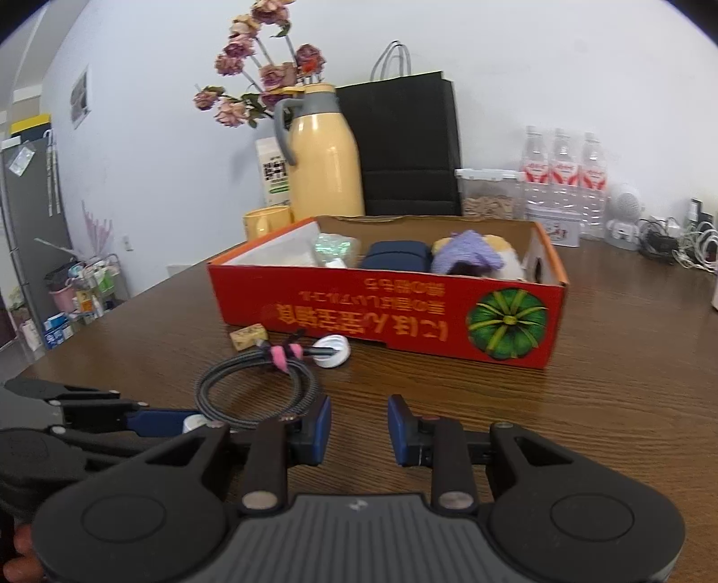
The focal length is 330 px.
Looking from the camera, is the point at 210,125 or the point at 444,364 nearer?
the point at 444,364

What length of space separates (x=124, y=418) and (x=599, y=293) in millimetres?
486

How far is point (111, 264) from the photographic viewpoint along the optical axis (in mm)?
1488

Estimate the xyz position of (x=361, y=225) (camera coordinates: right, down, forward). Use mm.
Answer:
(2, -143, 474)

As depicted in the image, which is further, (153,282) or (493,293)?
(153,282)

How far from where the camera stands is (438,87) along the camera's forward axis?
49.2cm

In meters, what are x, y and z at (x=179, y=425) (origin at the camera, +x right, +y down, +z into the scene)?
(-0.114, 0.064, 0.182)

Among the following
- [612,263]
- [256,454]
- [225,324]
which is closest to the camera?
[256,454]

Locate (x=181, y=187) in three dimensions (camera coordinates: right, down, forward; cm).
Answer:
(-67.9, -51.8, 106.2)

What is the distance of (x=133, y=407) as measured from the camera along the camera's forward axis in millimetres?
164

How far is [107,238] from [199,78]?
1.234m

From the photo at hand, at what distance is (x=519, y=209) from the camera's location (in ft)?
1.810

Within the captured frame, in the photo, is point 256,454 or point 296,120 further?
point 296,120

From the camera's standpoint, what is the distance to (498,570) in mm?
37

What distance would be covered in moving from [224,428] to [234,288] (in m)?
0.251

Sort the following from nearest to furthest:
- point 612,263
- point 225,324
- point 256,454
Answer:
point 256,454, point 225,324, point 612,263

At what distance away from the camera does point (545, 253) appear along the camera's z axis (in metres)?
0.282

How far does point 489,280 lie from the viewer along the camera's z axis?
0.704 feet

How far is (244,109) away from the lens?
0.596 meters

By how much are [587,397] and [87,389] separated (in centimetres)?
34.2

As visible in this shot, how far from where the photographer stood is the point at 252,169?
894 millimetres

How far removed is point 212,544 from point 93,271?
1.960 meters

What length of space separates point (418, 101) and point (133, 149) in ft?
4.277
